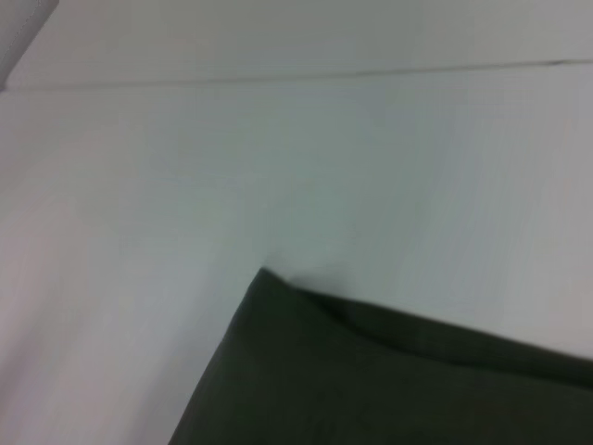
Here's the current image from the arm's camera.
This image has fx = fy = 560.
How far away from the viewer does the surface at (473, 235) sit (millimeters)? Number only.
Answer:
333
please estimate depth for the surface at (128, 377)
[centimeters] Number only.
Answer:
39.3
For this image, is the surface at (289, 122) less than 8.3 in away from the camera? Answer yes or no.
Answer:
no
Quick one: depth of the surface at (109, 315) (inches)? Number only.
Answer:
17.1
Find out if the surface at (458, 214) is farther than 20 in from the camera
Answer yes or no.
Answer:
no
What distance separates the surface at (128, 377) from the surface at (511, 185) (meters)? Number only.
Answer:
0.284
